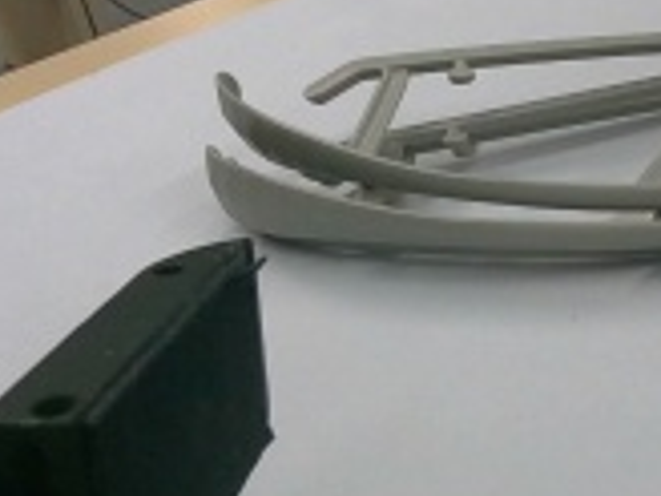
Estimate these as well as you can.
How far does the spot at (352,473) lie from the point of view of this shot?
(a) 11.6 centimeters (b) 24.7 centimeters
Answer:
b
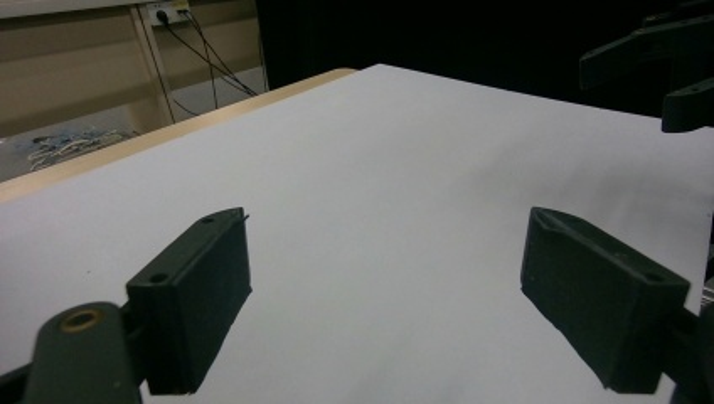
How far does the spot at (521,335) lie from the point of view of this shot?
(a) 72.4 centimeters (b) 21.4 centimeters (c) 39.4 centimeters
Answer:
b
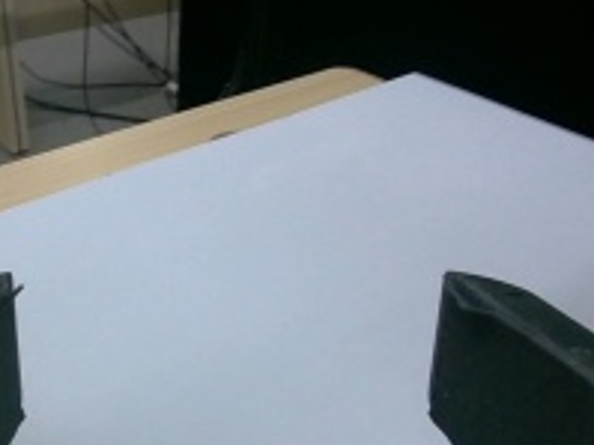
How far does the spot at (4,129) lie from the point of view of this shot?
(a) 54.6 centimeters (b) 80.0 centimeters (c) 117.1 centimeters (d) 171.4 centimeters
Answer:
d
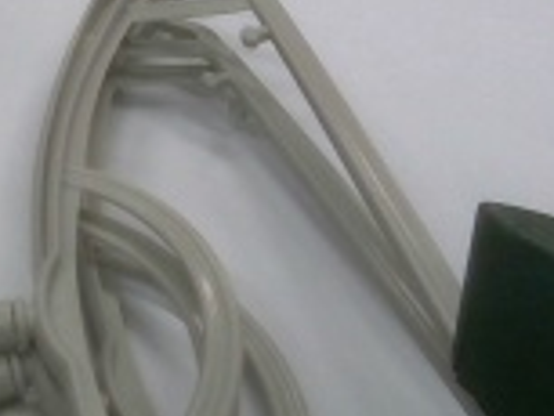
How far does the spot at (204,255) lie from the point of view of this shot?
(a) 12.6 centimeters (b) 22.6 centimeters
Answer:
b
